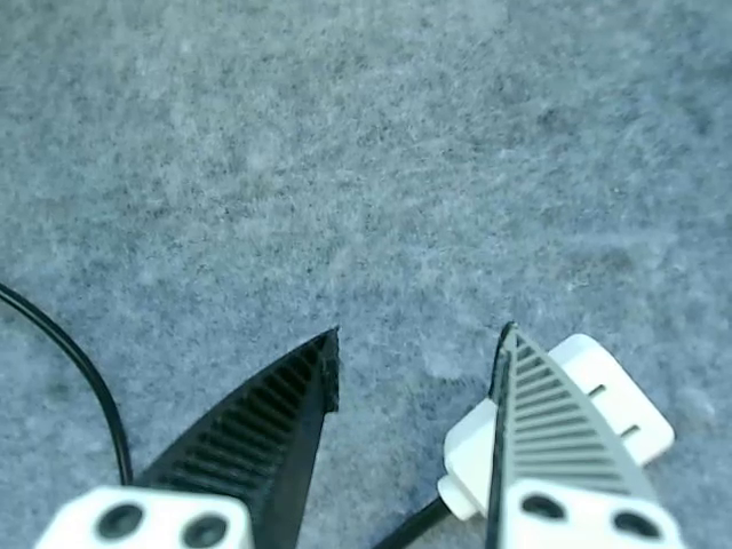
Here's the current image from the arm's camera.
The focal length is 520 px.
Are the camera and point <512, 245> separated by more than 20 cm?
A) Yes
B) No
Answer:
B
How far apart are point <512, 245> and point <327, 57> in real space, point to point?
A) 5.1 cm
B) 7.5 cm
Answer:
B
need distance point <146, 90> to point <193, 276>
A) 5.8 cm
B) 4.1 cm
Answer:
A
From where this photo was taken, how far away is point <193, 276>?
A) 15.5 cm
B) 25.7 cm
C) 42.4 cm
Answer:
A
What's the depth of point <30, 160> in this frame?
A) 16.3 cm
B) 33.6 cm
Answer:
A
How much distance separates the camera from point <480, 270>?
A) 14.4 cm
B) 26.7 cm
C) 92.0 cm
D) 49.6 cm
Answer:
A
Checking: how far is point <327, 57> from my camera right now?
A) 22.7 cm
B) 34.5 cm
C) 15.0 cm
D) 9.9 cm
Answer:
C
